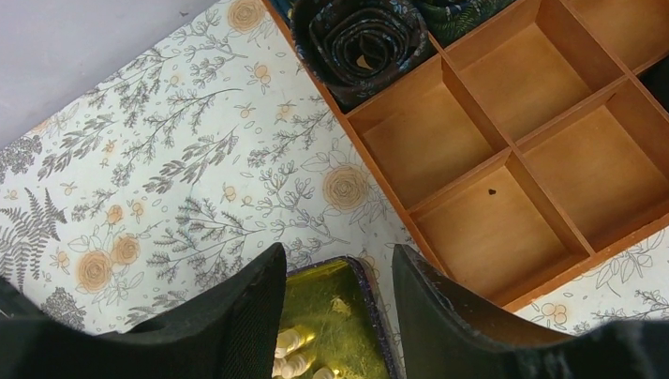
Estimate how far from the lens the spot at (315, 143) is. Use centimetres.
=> 35.6
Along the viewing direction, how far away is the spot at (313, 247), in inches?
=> 13.4
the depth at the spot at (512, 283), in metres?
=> 0.291
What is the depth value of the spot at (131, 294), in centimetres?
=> 37.8
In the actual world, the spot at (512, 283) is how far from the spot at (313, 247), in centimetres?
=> 15.7
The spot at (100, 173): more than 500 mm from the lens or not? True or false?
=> false
